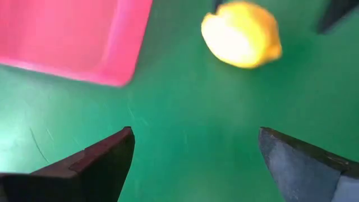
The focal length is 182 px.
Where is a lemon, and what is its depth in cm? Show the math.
Location: (241, 34)
Opposite edges: (206, 44), (278, 25)
Apparent size = √((278 - 206)² + (44 - 25)²) = 74 px
Actual size ≈ 5.9 cm
Distance = focal length · actual size / apparent size = 182 · 5.9 / 74 = 14.5 cm
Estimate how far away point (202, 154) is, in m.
0.183
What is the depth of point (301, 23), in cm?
18.3
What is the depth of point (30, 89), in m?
0.227
